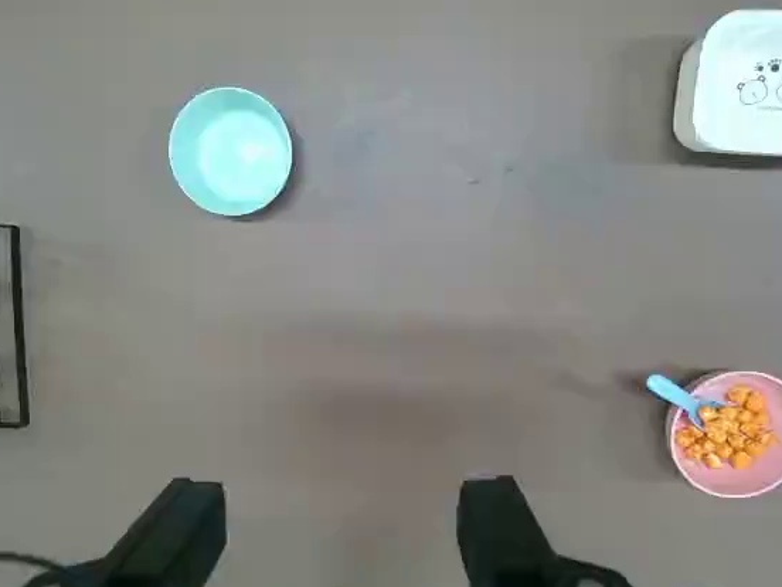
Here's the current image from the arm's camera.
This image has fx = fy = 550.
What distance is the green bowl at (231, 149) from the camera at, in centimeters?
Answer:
The z-distance from the camera to the green bowl at (231, 149) is 56.3 centimeters.
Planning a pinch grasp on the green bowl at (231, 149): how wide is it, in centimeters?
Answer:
From the image, the width of the green bowl at (231, 149) is estimated at 11.9 centimeters.
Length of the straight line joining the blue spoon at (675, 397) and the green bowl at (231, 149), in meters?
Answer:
distance from the blue spoon at (675, 397) to the green bowl at (231, 149) is roughly 0.502 meters
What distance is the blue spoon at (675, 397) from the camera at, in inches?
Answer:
The distance between the lens and the blue spoon at (675, 397) is 20.4 inches.
